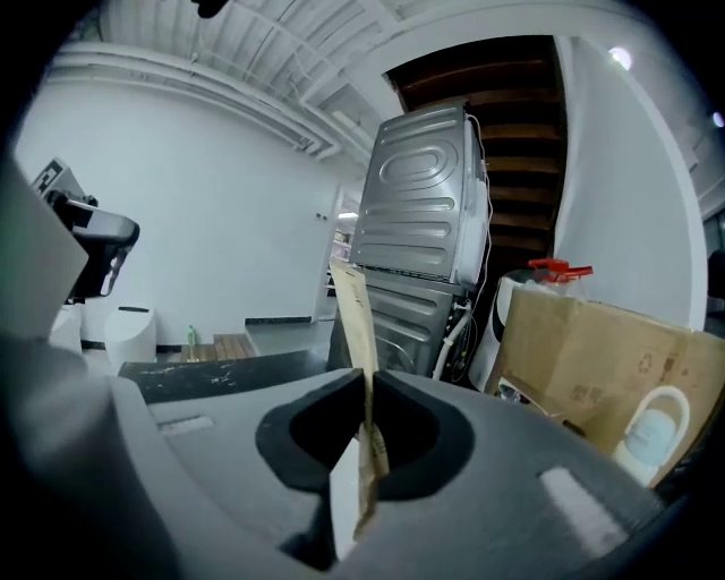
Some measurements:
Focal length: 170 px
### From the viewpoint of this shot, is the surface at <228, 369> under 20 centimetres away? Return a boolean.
False

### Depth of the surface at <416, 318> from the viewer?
About 0.581 metres from the camera.

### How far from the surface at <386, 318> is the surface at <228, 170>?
Best guess: 2.111 metres.

